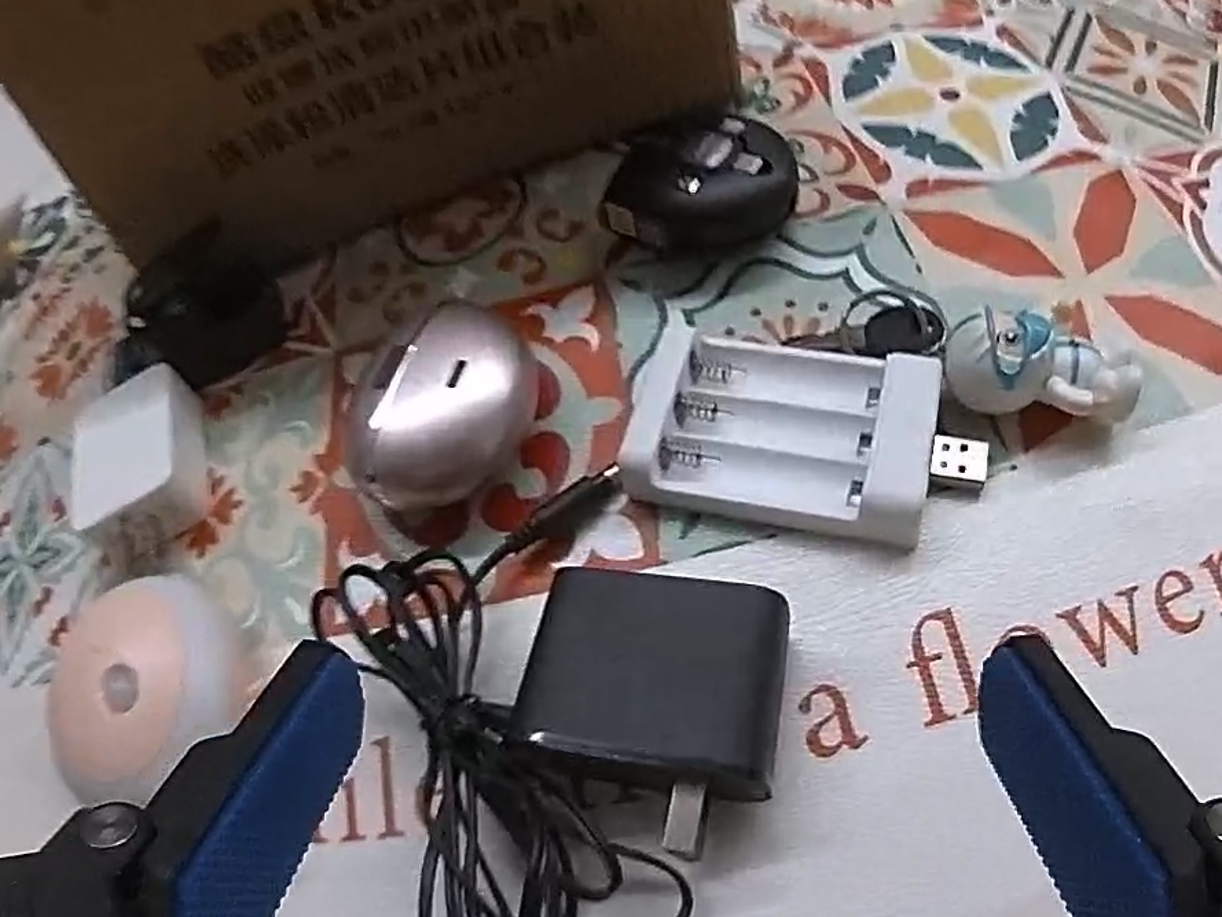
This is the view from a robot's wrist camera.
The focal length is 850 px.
Claim one says the silver egg-shaped gadget located at (x=443, y=425) is the smaller object; claim two says the upright cardboard box located at (x=367, y=6) is the smaller object. Which is wrong, claim one or claim two?
Options: claim one | claim two
=> claim two
Would choosing the white battery charger be an error if the request was for whichever of the white battery charger and the silver egg-shaped gadget located at (x=443, y=425) is further right in the image?
Options: yes | no
=> no
Is it a mistake to think the upright cardboard box located at (x=367, y=6) is smaller in real life than the round black gadget located at (x=704, y=184)?
Options: yes | no
=> yes
To bring the white battery charger toward the silver egg-shaped gadget located at (x=443, y=425), should the gripper drag it leftward in the image?
Options: yes | no
=> yes
If you slide a sheet of paper up over the printed photo from its bottom edge, which of the black power adapter or the round black gadget located at (x=704, y=184) gets hidden first?
Options: the round black gadget | the black power adapter
=> the black power adapter
